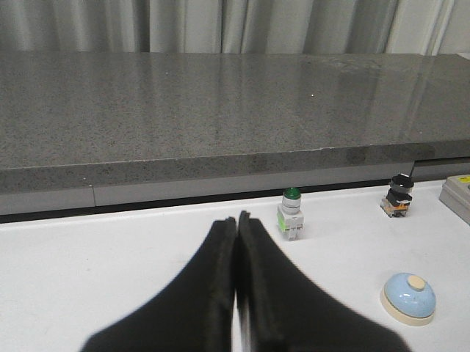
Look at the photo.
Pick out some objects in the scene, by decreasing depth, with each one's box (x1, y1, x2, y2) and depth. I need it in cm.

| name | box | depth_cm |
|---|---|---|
| clear bottle green cap | [283, 188, 301, 199] | 52.0 |
| light blue round object | [385, 273, 435, 318] | 42.9 |

